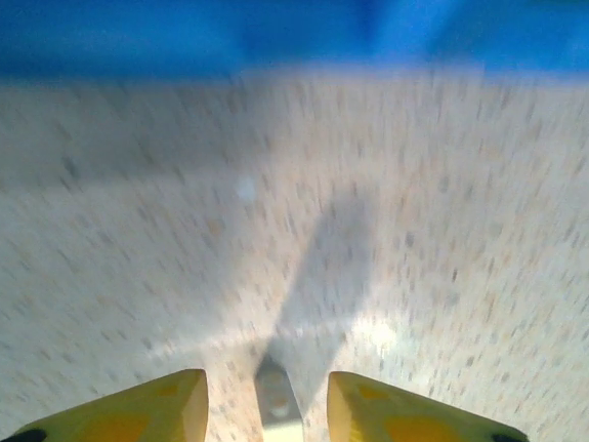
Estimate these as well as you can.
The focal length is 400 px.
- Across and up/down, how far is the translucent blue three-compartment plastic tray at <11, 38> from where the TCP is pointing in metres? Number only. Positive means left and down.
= (+0.055, -0.074)
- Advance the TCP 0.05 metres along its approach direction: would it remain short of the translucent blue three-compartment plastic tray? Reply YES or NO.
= NO
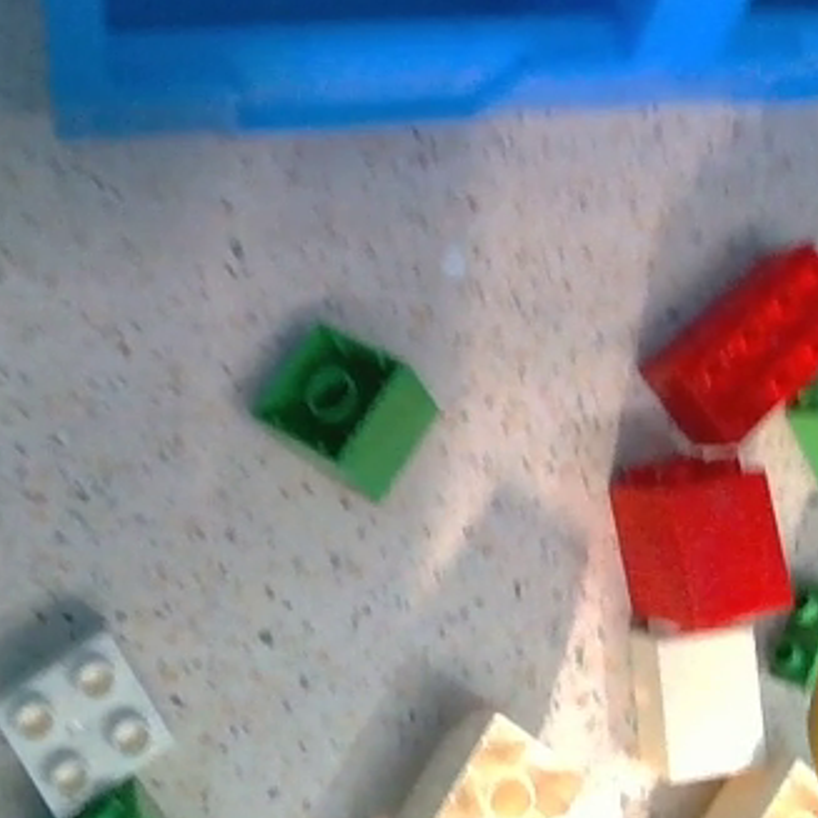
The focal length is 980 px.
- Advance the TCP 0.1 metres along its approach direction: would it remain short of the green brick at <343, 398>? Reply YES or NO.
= YES
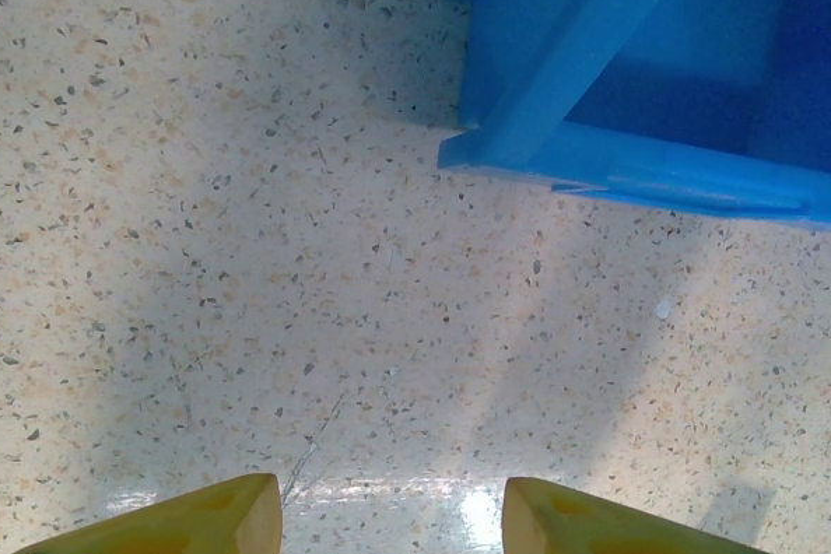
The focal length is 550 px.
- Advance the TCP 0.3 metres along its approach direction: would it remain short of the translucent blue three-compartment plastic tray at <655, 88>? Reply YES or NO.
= NO
